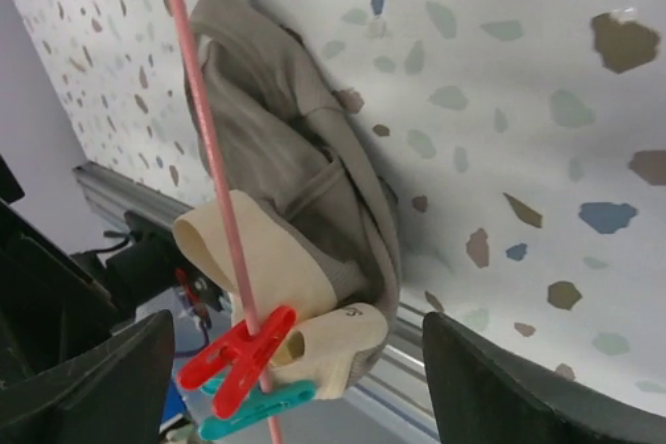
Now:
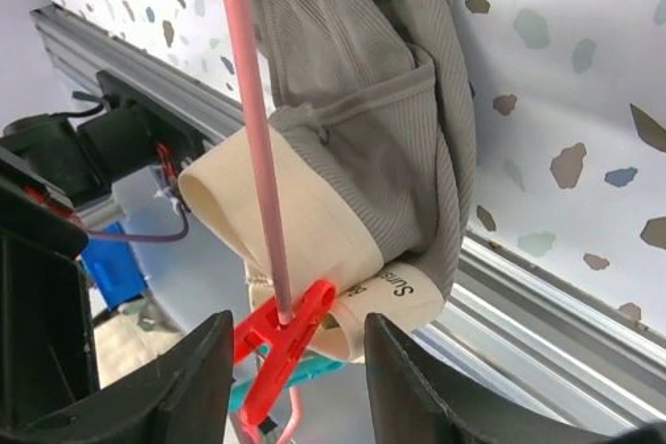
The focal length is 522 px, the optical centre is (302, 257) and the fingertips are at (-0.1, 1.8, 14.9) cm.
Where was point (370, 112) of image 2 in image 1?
[310, 206]
